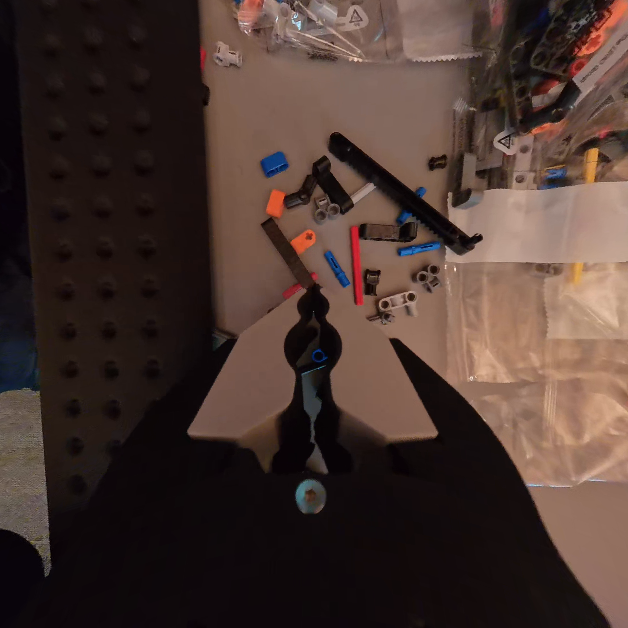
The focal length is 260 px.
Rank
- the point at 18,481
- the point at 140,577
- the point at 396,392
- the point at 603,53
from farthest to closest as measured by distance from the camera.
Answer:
the point at 18,481
the point at 603,53
the point at 396,392
the point at 140,577

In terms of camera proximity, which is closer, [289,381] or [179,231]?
[289,381]

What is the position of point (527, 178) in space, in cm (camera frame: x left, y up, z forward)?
(-12.2, 7.8, 15.1)

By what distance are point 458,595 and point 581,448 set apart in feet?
0.617

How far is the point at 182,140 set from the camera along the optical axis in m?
0.146

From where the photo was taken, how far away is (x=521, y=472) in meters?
0.160

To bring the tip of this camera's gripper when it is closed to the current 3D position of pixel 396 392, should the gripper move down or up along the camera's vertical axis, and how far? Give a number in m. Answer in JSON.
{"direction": "down", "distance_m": 0.037}

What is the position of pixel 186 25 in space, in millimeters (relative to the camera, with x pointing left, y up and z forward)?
(71, 162, 148)

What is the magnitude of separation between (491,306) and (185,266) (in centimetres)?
18.2

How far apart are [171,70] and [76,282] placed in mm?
126

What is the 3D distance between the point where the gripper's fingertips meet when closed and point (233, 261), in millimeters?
55

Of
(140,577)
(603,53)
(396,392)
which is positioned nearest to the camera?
(140,577)

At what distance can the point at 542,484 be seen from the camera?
161 mm

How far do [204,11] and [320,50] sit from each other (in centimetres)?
7.4

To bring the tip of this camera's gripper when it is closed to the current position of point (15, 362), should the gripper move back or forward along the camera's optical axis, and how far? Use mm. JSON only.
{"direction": "forward", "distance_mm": 130}

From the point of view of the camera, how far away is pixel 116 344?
14.4 cm

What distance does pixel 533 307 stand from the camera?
0.517 feet

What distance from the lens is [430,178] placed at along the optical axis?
162 millimetres

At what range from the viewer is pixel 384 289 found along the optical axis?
0.165 metres

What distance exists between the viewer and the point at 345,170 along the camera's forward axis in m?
0.162

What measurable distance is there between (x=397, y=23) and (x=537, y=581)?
24.5cm

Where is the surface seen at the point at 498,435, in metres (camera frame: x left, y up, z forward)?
(-0.112, -0.074, 0.161)

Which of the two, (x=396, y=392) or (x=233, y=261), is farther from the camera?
(x=233, y=261)

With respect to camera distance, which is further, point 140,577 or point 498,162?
point 498,162

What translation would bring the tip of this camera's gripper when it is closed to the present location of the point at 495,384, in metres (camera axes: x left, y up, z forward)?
(-0.111, -0.058, 0.009)

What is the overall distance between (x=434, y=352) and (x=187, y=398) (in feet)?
0.470

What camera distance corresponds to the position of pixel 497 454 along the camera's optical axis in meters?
0.060
